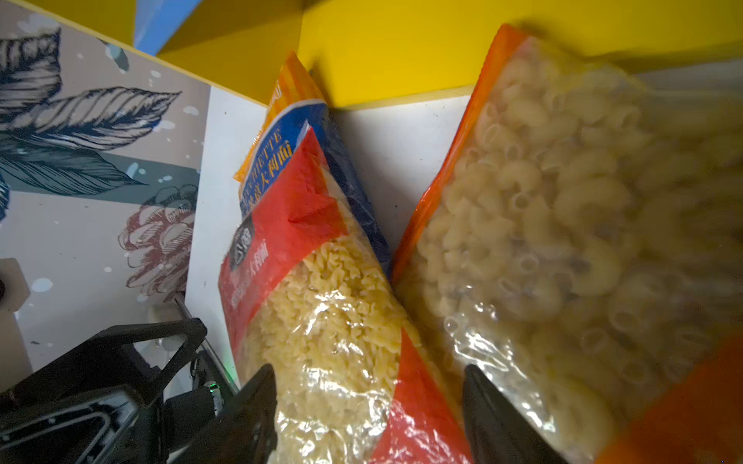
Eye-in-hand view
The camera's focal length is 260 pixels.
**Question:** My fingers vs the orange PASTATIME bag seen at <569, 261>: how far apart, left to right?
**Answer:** 7.7 cm right

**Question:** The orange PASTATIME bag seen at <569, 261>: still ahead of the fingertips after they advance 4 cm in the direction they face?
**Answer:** No

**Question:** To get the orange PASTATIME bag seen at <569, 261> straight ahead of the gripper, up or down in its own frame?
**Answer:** Up

